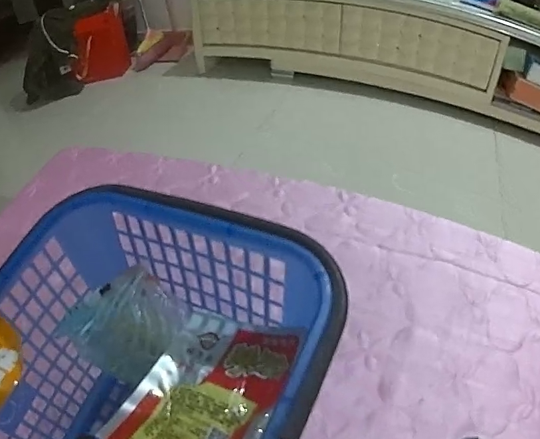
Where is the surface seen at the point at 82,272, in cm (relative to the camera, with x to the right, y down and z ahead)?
(-11.0, 2.6, 21.9)

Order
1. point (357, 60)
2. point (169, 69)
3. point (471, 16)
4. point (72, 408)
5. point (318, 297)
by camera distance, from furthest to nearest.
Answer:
point (169, 69), point (357, 60), point (471, 16), point (72, 408), point (318, 297)

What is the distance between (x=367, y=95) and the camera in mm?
1365

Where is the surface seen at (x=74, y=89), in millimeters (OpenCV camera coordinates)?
(-823, -607, 1554)

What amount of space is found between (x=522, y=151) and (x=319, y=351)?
1.35m

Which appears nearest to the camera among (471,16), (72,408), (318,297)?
(318,297)

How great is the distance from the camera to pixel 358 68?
4.370ft

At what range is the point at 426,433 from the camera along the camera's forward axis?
0.22 metres

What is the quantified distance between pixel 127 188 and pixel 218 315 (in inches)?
3.27

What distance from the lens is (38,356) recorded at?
0.20 metres

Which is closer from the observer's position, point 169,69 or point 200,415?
point 200,415

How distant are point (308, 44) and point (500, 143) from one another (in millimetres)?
719

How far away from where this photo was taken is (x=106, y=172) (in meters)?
0.41

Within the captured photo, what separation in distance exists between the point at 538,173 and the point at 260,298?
4.120ft

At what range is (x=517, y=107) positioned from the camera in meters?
1.20

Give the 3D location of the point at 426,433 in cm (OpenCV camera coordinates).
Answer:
(10.1, 13.0, 21.6)

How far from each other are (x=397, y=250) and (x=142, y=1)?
1.86 meters

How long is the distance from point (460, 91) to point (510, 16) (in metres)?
0.34

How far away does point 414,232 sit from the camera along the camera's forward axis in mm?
337

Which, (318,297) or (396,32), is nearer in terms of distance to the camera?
(318,297)

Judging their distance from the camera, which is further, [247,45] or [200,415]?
[247,45]

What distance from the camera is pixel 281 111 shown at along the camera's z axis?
1.29m

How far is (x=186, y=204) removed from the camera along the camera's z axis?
7.46 inches
